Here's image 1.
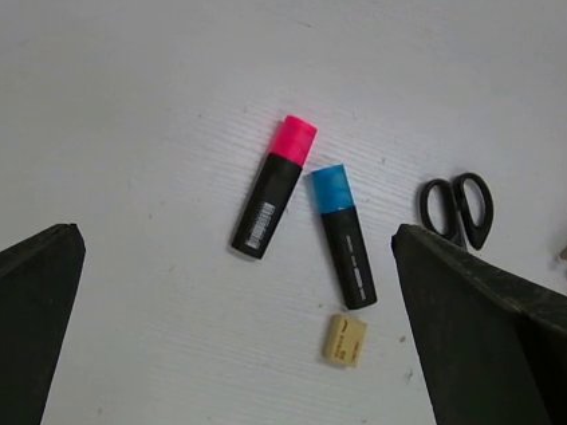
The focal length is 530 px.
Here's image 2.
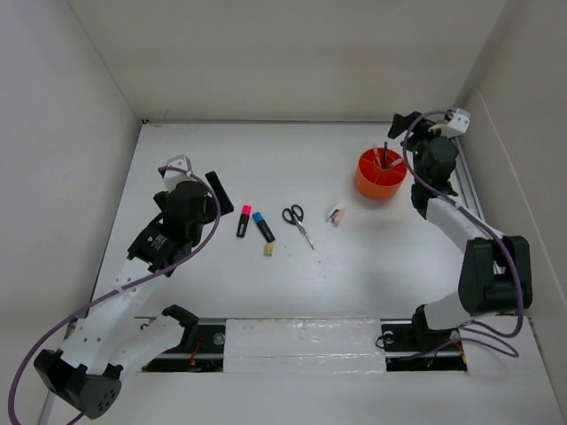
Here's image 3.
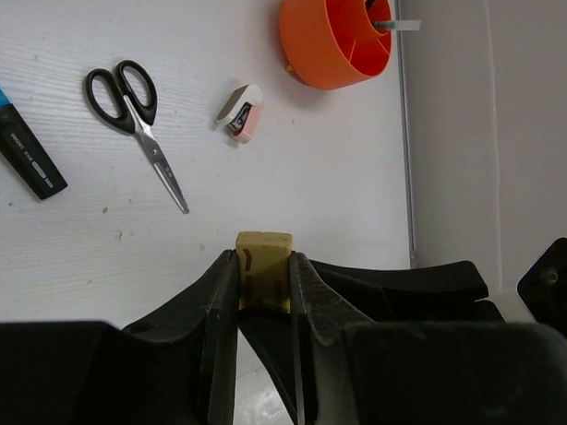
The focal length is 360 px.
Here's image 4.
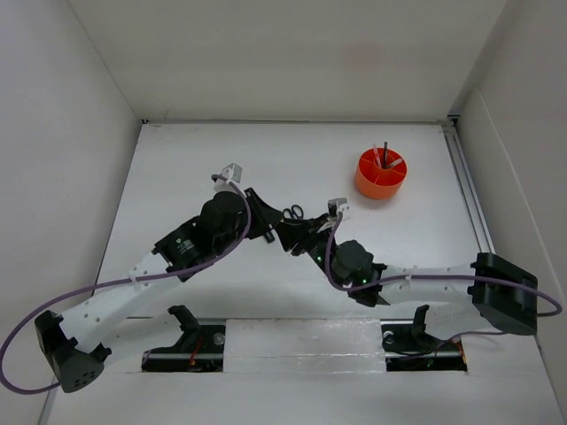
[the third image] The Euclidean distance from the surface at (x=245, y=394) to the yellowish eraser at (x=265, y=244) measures 35.6 centimetres.
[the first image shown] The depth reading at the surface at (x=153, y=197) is 35.6 centimetres.
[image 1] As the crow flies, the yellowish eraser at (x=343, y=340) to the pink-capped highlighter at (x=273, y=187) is 11.8 centimetres.
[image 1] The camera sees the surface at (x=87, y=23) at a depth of 35.3 centimetres.
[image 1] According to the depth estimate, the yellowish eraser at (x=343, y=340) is 37.6 centimetres from the camera.
